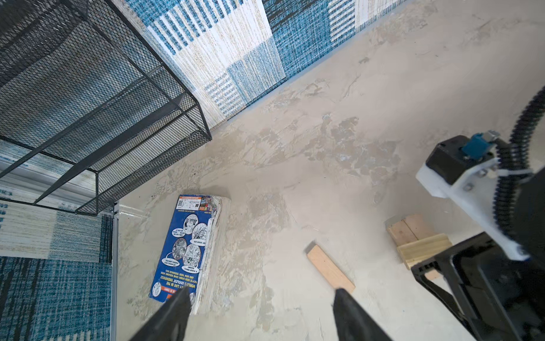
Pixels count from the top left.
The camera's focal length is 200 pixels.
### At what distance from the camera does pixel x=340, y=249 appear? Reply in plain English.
The camera is 13 inches from pixel x=340, y=249.

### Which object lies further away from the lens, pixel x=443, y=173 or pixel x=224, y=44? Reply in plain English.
Farther: pixel x=224, y=44

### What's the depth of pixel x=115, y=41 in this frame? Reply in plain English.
13 inches from the camera.

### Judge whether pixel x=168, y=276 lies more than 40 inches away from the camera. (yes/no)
no

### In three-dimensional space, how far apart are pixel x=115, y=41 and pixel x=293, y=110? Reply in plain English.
I'd say 14 inches.

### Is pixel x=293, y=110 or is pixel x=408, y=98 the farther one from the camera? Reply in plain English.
Pixel x=293, y=110 is more distant.

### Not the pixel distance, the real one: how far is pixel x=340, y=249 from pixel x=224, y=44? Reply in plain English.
My estimate is 17 inches.

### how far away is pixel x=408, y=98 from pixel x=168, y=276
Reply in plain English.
Best guess: 22 inches.

